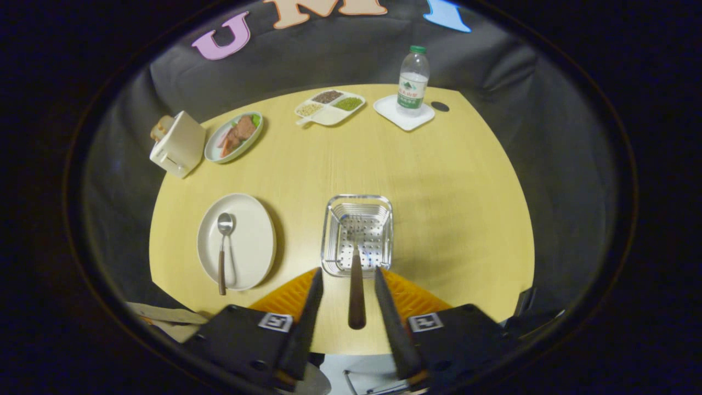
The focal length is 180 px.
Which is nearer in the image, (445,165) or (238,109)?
(445,165)

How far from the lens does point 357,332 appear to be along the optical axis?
0.764 feet

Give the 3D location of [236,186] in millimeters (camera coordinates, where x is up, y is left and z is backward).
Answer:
(48, 275, -354)

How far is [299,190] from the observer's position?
335mm

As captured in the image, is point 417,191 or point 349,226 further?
point 417,191

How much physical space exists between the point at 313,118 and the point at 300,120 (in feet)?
0.108

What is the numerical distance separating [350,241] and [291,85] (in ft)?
2.238

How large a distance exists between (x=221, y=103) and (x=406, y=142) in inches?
32.54

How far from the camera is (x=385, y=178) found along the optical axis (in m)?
0.329

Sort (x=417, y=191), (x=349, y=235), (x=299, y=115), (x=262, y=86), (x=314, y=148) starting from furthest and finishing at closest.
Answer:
(x=262, y=86) > (x=299, y=115) > (x=314, y=148) > (x=417, y=191) > (x=349, y=235)

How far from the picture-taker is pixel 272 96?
556mm

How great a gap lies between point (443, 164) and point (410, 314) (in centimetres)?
33.9

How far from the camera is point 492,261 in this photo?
0.249 metres

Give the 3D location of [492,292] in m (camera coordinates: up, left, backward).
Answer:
(-0.193, -0.267, -0.227)

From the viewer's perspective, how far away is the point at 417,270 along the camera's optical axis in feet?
0.864

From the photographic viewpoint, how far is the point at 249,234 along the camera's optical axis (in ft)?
0.984

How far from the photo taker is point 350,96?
1.392 feet

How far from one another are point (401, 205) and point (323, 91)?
0.473m

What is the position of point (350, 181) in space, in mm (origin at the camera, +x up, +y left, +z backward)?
(50, 8, -332)

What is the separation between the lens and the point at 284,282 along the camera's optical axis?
10.76 inches

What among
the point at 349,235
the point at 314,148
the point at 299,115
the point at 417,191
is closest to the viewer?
the point at 349,235

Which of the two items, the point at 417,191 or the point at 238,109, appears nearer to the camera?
the point at 417,191

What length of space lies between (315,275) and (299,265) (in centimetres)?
17.7
